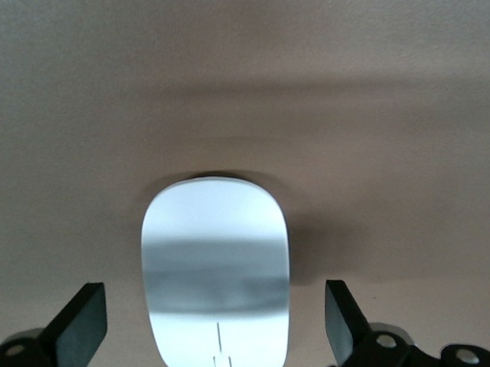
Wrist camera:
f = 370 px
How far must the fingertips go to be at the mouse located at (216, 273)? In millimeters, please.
17 mm

